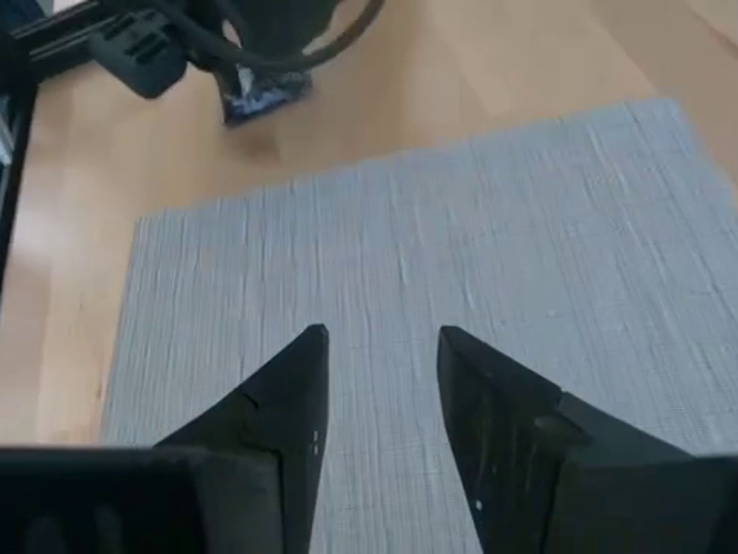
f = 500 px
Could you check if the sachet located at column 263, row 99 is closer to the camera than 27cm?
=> no
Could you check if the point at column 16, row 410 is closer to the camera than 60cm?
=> yes
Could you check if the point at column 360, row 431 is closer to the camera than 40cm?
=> yes
